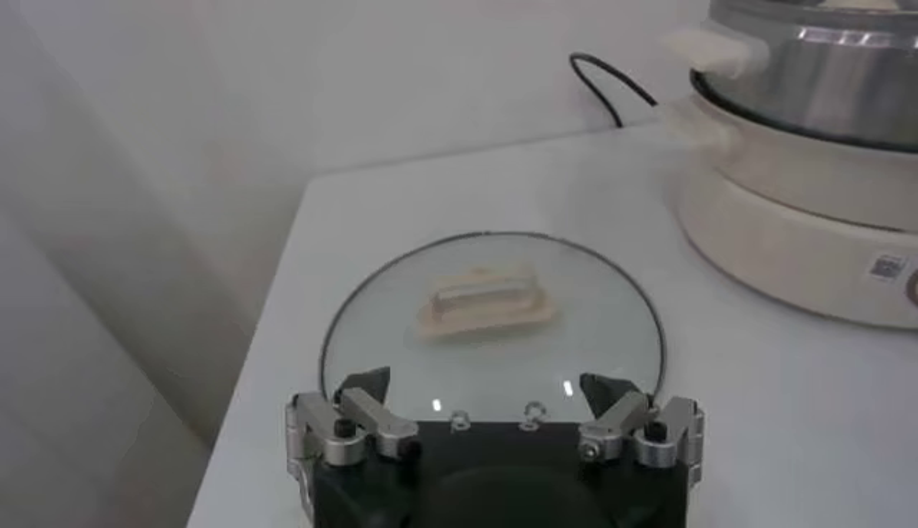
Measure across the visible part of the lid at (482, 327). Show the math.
Physical span ≈ 28.6 cm
Endpoints: (330, 327), (660, 327)
Span in the image = 660 − 330 = 330 px
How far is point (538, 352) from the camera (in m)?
0.38
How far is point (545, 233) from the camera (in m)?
0.51
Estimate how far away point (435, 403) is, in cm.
35.7
